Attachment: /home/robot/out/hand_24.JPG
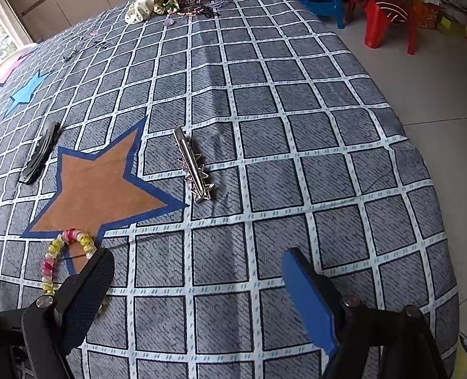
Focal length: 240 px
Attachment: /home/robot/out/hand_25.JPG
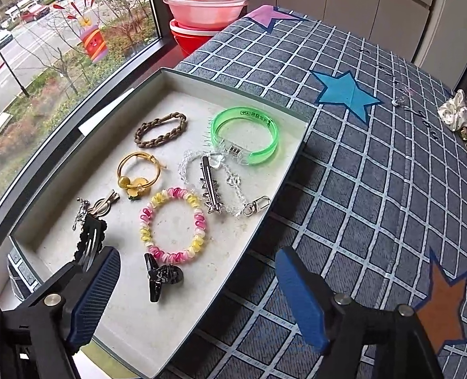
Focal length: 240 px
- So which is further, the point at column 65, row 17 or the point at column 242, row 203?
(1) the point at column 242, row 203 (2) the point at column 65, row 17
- 2
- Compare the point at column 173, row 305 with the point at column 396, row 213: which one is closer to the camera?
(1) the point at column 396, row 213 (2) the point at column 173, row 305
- 2
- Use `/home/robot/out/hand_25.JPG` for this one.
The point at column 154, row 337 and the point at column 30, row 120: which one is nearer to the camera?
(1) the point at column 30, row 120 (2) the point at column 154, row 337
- 2
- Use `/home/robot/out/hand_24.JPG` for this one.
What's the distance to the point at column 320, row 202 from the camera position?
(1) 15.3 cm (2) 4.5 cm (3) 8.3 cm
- 1
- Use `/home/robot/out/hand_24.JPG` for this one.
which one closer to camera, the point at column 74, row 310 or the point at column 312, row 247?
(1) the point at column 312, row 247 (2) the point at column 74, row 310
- 2
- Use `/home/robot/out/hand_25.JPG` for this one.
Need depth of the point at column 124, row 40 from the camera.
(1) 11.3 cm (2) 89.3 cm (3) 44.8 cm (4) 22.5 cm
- 2
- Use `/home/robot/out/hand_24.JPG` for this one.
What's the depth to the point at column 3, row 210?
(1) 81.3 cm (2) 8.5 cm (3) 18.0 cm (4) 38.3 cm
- 3
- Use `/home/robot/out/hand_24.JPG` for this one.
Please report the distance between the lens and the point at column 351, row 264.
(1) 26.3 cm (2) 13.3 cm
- 2
